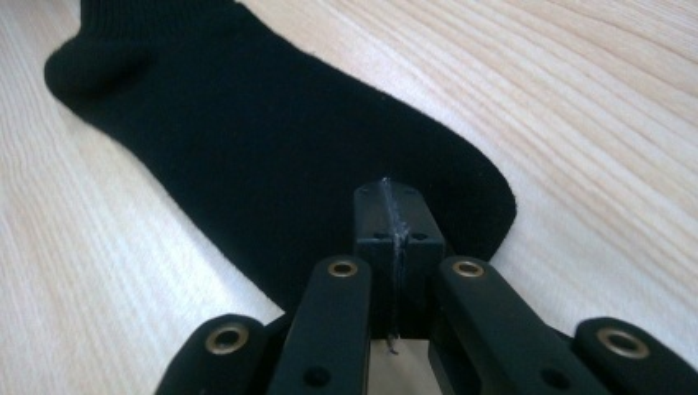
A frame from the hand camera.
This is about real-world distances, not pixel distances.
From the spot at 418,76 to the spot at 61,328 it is 6.0 inches.
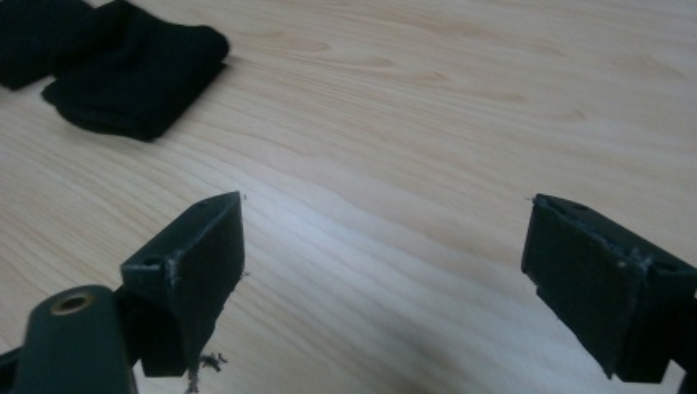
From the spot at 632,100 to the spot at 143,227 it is 10.8 inches.
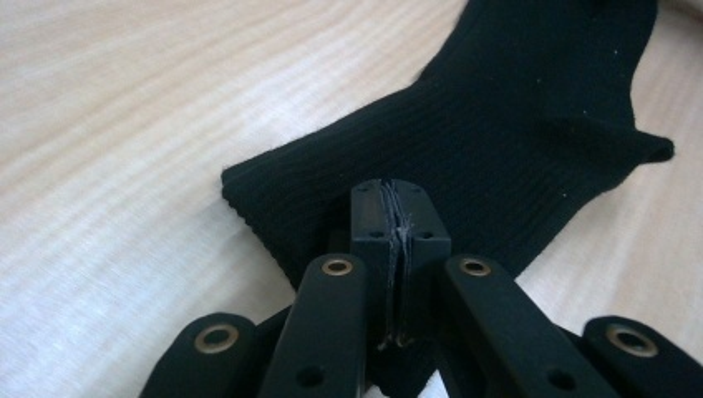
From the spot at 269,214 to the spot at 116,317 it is 1.9 inches.
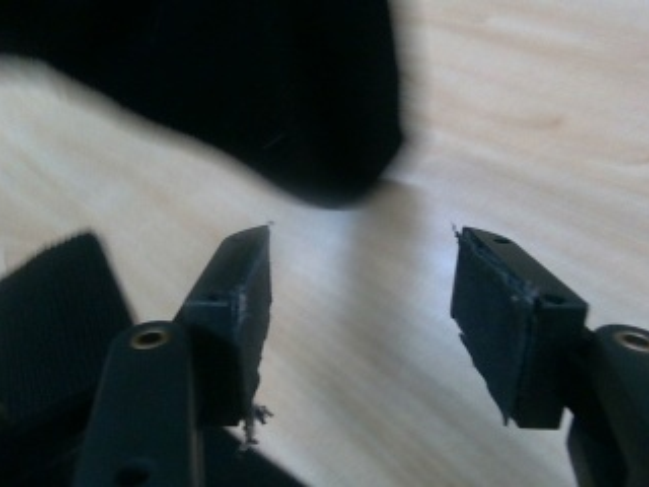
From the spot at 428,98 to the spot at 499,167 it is 2.4 inches.
